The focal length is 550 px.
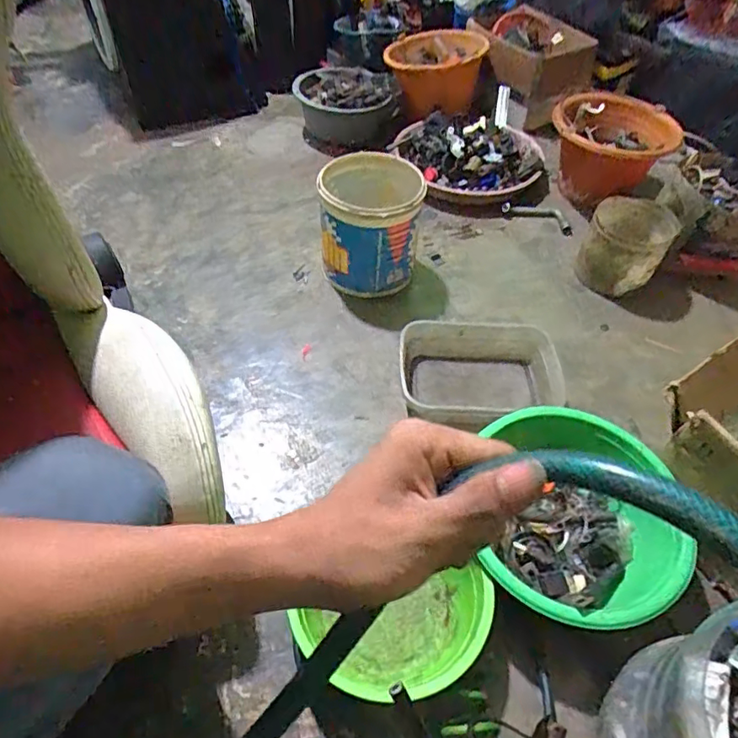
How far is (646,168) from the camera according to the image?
3.737 ft

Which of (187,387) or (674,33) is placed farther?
(674,33)

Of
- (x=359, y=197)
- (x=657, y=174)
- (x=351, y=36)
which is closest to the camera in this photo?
(x=359, y=197)

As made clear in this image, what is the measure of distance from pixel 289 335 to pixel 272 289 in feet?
0.418

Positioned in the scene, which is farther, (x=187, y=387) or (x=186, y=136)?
(x=186, y=136)

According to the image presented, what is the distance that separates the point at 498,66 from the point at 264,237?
78.4 cm

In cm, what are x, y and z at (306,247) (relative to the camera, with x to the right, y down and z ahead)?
(-12.3, -23.8, 106.7)

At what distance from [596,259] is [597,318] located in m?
0.113

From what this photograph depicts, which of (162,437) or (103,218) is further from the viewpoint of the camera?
(103,218)

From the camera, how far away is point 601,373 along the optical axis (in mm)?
907

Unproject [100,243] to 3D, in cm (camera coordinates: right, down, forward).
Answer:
(-38.3, -17.8, 77.8)

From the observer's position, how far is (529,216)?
1.176 meters

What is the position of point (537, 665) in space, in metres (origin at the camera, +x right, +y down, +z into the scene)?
(0.195, 0.341, 0.629)

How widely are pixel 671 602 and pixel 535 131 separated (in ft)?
3.998

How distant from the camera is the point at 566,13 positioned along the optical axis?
1.381 meters

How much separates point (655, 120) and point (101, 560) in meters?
1.285

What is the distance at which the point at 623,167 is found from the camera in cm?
115.7

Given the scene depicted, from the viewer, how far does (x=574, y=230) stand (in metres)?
1.188

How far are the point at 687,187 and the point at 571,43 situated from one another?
66.5cm

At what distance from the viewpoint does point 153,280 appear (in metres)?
1.008

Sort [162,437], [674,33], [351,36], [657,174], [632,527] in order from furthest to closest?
[351,36], [674,33], [657,174], [632,527], [162,437]

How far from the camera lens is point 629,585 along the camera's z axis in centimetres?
64.9

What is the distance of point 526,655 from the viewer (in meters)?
0.632
